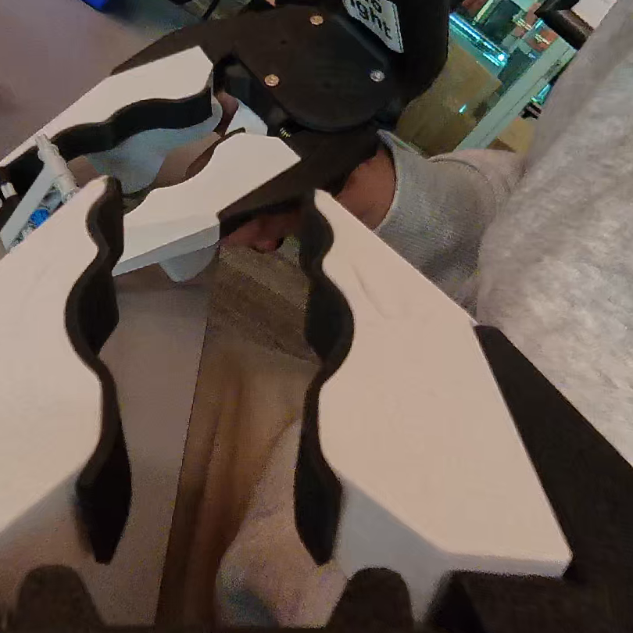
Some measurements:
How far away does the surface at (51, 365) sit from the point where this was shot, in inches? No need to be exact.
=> 3 in.
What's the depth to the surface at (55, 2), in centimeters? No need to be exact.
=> 40 cm.
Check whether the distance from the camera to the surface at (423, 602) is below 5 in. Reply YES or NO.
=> YES.
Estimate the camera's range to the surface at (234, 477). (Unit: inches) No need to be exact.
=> 8 in.
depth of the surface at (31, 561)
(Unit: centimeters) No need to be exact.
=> 6 cm.
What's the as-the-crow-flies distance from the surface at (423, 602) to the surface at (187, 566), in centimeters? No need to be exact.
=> 13 cm.
